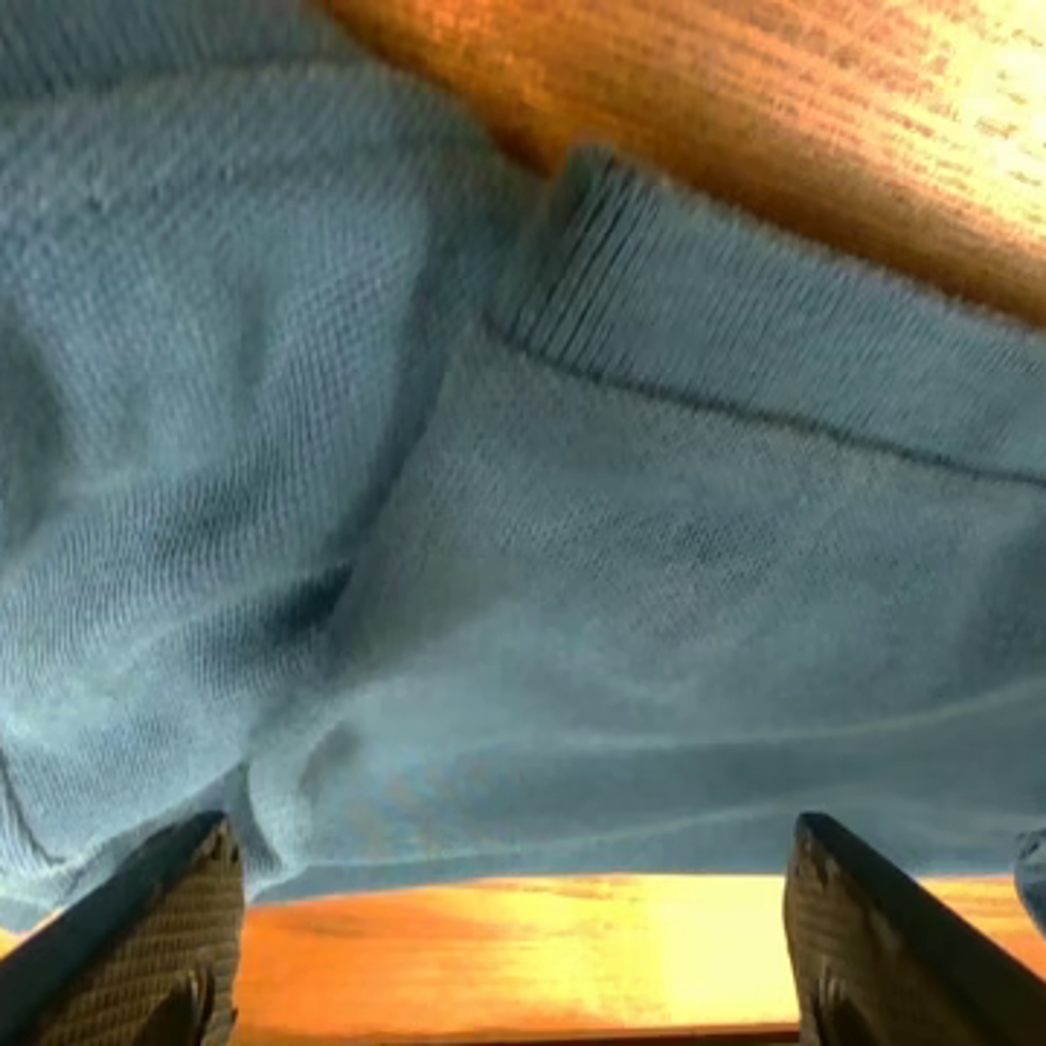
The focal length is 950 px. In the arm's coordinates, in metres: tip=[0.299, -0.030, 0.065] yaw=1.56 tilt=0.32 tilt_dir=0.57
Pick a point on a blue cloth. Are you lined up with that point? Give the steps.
Blue cloth: at (434, 509)
Going straight down, the gripper lands at: (448, 495)
Offset right in the image ≈ -0.002 m
Offset up in the image ≈ -0.003 m
Image right, in the arm's axes = (cos(yaw), sin(yaw)) = (cos(1.56), sin(1.56)) = (0.011, 1.000)
Image up, in the arm's axes = (-sin(yaw), cos(yaw)) = (-1.000, 0.011)
Move = offset right × image right + offset up × image up = -0.002 × (0.011, 1.000) + (-0.003) × (-1.000, 0.011) = (0.003, -0.002) m
Goal = tip + move = (0.299, -0.030) + (0.003, -0.002) = (0.302, -0.032) m
Distance to move = √(0.003² + (-0.002)²) = 0.004 m
Lined up (within 0.02 m)? 0.004 < 0.02, so yes
